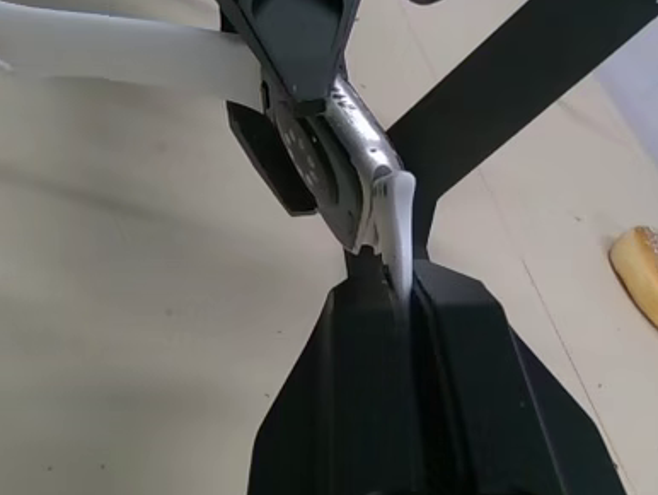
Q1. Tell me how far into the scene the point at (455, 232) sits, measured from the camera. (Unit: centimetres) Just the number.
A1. 35.8

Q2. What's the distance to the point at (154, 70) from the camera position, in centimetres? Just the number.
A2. 11.2

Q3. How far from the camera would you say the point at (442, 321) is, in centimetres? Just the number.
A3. 7.3

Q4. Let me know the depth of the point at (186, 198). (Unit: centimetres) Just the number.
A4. 23.7

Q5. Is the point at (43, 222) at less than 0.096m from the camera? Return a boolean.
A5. false

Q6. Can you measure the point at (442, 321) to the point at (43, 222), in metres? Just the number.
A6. 0.155

